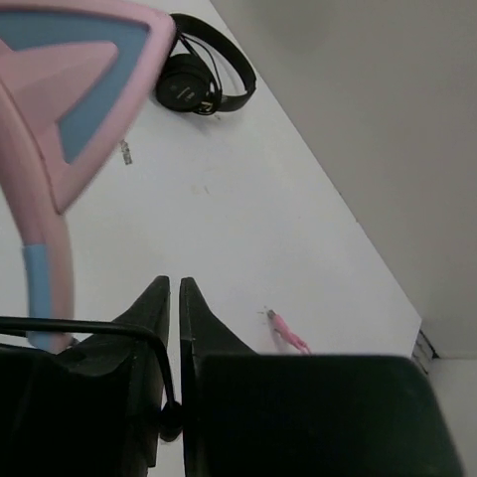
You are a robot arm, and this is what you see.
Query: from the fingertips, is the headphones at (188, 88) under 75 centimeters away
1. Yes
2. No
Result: 1. Yes
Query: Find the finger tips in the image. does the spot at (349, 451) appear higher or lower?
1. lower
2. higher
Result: 1. lower
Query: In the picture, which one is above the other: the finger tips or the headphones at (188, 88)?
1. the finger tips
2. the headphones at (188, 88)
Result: 2. the headphones at (188, 88)
